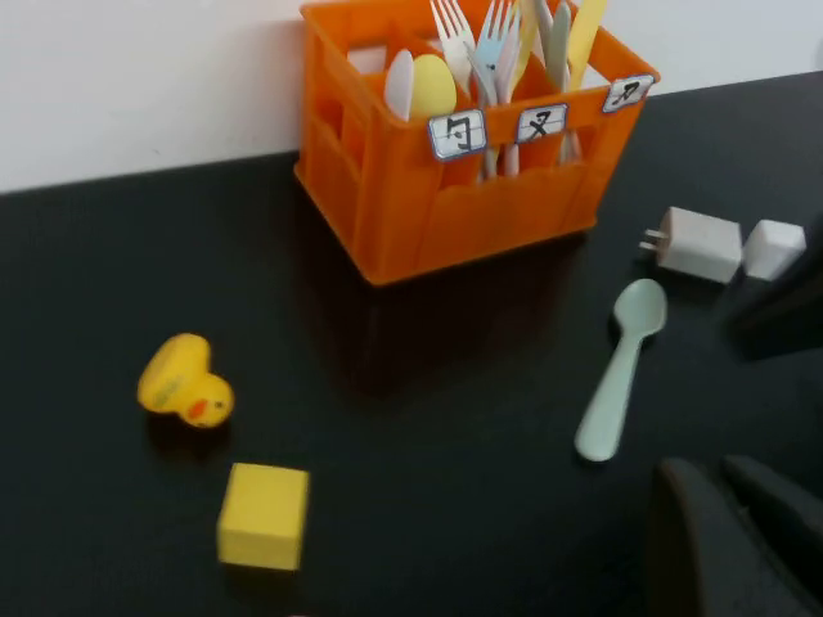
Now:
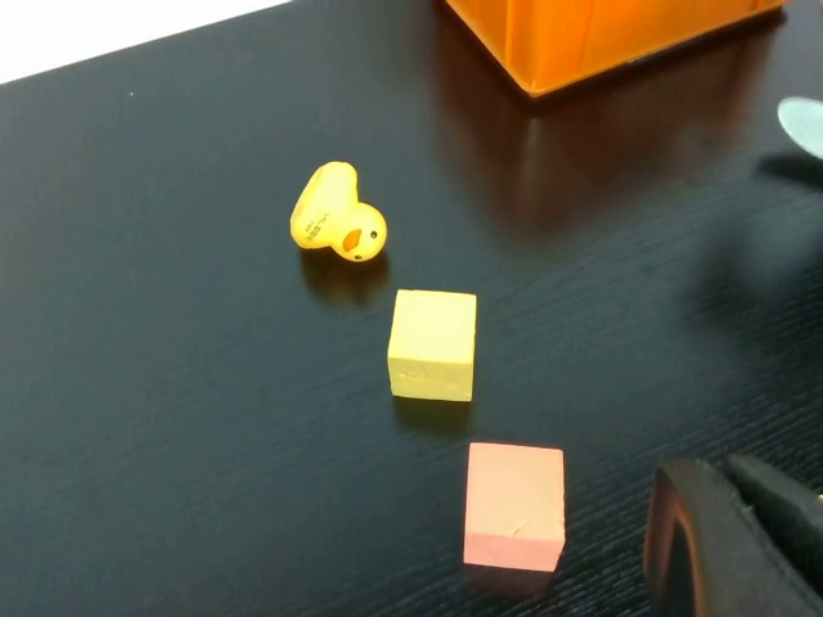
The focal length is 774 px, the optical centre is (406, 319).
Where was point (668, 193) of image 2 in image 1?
[481, 382]
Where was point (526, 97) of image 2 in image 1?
[369, 286]
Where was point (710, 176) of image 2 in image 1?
[517, 371]
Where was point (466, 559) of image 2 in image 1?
out of view
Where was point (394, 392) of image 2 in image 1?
[221, 559]
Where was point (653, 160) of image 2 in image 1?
[472, 352]
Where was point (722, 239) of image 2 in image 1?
[522, 428]
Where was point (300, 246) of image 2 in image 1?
[146, 410]
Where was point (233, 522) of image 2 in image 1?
out of view
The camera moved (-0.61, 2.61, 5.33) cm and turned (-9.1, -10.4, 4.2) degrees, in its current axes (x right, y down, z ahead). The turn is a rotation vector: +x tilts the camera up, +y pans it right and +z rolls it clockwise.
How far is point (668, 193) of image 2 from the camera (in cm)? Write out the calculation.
Match in image 1: (481, 382)
Lens distortion: small
With the camera's turn undone = (481, 382) rotated by (9.1, 10.4, -4.2) degrees = (627, 247)
Disparity in y = 247 - 193 = 54 px
Pixels from centre = 247 - 319 = -72 px
Depth = (focal length × move down - pixels from centre × move ahead) / disparity = (774 × 2.61 - (-72) × 5.33) / 54 = (2020.14 - (-383.76)) / 54 = 2403.9 / 54 = 44.5 cm
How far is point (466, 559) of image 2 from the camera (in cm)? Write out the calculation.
Match in image 1: out of view, so can't triangulate
Depth ≈ 32.1 cm
